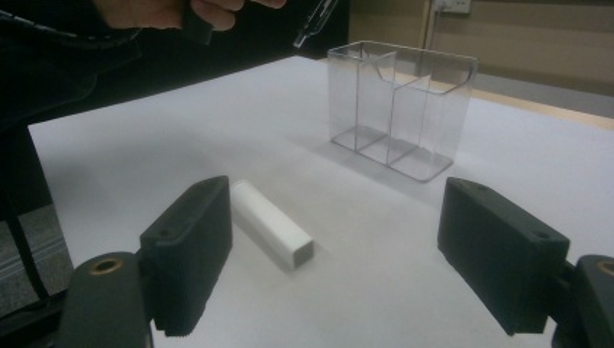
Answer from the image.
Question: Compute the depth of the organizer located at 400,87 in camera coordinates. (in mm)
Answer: It's 266 millimeters away.

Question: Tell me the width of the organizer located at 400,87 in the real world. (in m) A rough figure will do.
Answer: roughly 0.13 meters

